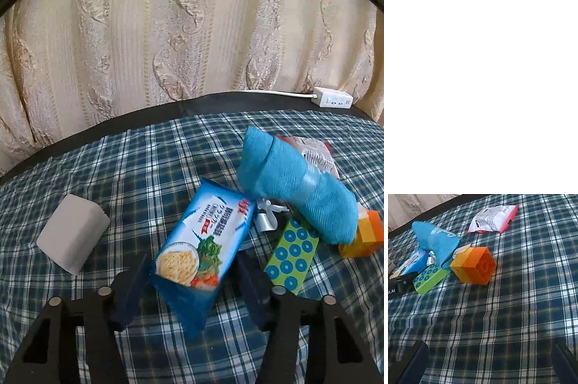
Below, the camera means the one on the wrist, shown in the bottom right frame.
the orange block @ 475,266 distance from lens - 19 cm
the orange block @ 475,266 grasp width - 5 cm
